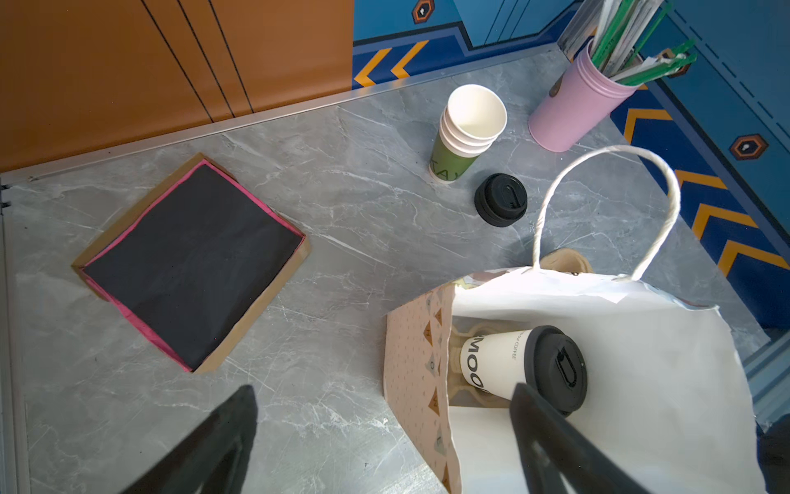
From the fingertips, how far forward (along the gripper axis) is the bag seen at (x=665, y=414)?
8.1 cm
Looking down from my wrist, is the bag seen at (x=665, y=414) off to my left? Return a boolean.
false
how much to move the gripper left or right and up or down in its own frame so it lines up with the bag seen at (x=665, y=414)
23.0 cm right, 13.3 cm down
